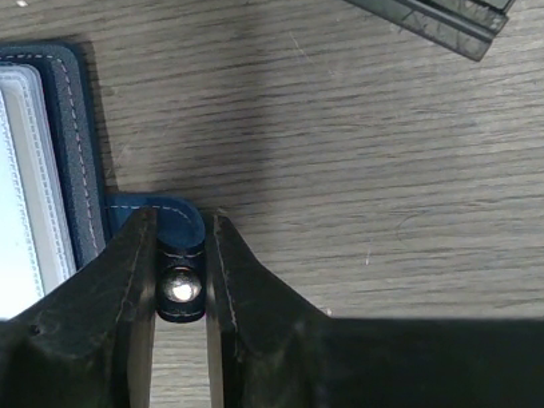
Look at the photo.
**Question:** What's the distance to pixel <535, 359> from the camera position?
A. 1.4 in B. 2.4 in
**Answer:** A.

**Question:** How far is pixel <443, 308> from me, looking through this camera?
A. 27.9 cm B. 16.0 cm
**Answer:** B.

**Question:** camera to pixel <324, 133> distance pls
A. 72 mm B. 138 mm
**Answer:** B.

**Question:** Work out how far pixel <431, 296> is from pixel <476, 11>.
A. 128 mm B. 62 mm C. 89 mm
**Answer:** C.

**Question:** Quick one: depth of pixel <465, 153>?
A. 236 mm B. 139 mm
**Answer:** B.

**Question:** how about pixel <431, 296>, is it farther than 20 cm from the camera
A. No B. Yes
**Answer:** A.

